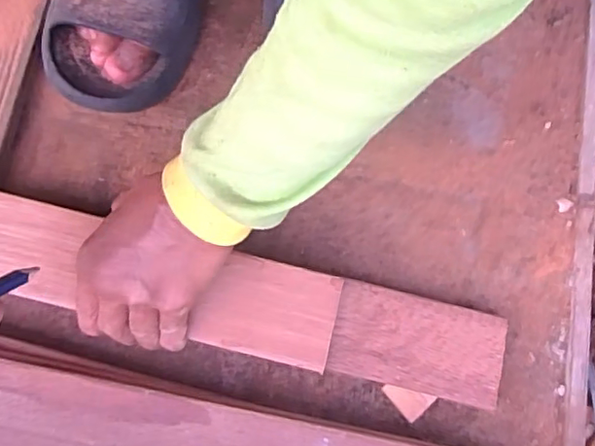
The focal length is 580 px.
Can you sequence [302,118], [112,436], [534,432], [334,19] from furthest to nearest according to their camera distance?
[534,432]
[112,436]
[302,118]
[334,19]

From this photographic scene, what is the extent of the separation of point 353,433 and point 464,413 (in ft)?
0.307

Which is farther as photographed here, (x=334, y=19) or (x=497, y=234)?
(x=497, y=234)

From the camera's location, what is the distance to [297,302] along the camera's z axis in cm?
40.6

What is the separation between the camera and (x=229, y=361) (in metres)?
0.435

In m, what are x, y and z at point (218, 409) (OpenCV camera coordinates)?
(-0.051, 0.120, 0.388)

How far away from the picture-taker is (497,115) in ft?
1.537

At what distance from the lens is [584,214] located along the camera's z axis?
1.489ft

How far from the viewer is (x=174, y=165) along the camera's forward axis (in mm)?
328

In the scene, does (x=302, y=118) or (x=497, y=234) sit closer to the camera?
(x=302, y=118)

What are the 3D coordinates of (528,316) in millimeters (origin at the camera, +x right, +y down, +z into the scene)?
(174, 69, 442)

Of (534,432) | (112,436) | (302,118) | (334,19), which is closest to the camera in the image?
(334,19)

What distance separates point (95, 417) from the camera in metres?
0.378

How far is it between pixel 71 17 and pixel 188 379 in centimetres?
28.3

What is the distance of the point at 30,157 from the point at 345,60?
1.090 ft

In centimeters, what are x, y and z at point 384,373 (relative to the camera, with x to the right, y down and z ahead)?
(6.1, 10.4, 41.2)

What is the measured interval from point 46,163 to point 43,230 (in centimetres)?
8.1

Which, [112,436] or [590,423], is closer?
[112,436]

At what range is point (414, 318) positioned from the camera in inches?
16.46

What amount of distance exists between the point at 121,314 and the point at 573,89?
0.392 meters

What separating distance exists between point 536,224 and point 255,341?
0.771 ft

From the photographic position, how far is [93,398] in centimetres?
38.1

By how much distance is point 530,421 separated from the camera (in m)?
0.429
